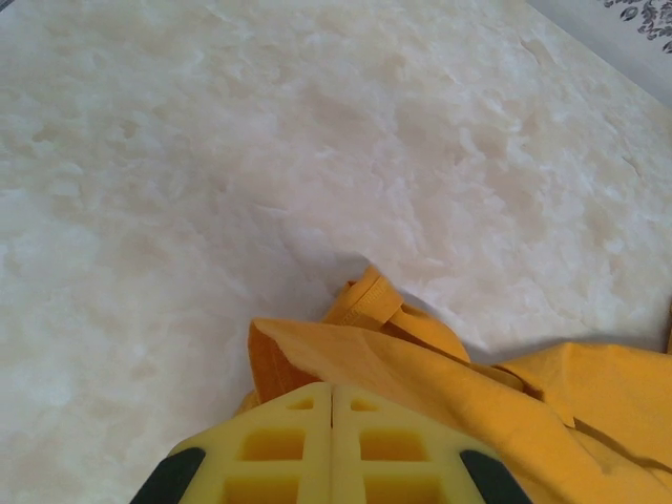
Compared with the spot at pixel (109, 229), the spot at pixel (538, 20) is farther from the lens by 0.189 m.
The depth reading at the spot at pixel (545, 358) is 0.306 m.
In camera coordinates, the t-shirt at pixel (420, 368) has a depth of 0.242 m.
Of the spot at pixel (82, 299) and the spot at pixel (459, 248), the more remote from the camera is the spot at pixel (459, 248).
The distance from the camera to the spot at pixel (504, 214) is 0.351 m.
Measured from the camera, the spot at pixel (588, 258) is 0.367 m away.
